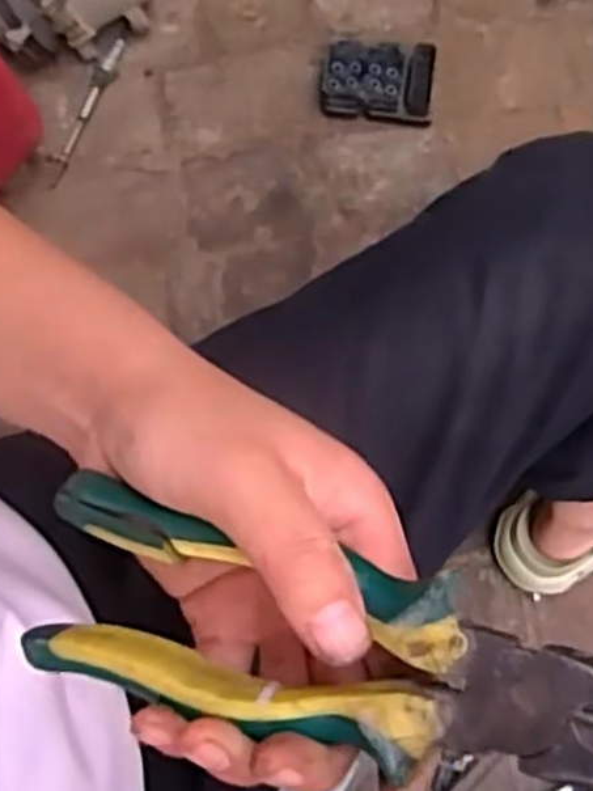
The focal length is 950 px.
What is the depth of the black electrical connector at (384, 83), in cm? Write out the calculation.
Endpoints: (318, 82), (433, 82)
Actual size: about 12.3 cm
Size in pixels = 433 - 318 = 115 px
Distance = focal length * actual size / size in pixels = 950 * 12.3 / 115 = 101.6 cm
